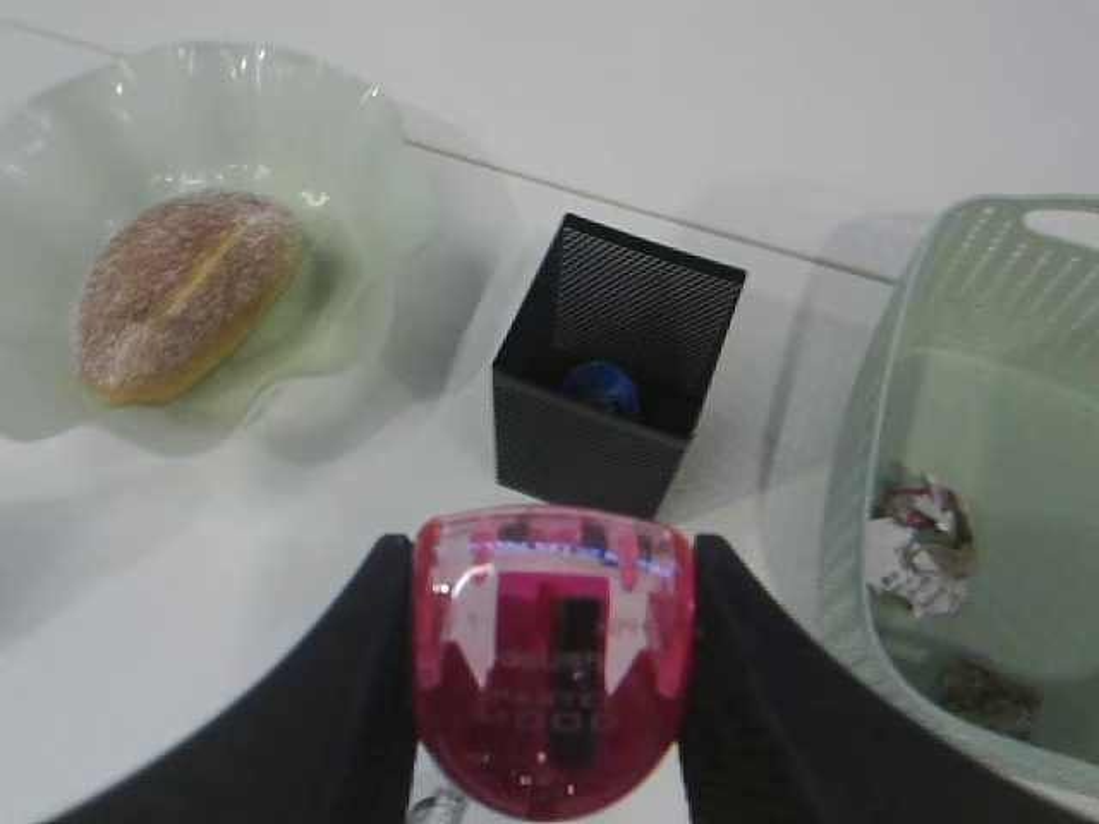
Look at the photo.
Input: How long is it, the bread, in metres? Answer in JSON.
Output: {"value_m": 0.112}
